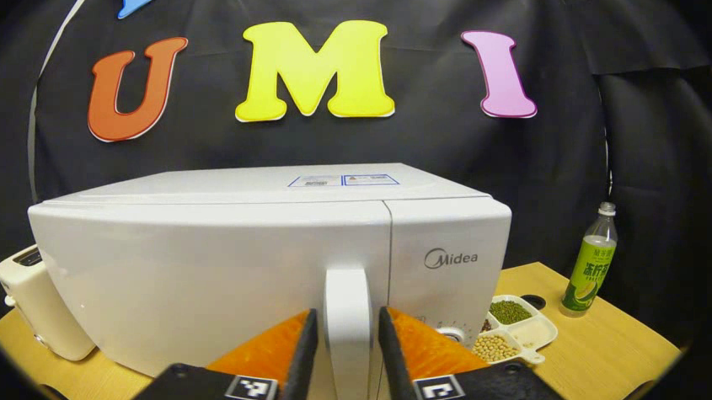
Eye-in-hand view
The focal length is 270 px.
The distance between the camera and point 487,245 comes out to 0.133 m.
Of point 279,8 and point 208,312, the more remote from the camera is point 279,8.
The distance separating point 208,312 and point 530,211 is roughly 0.703 m.
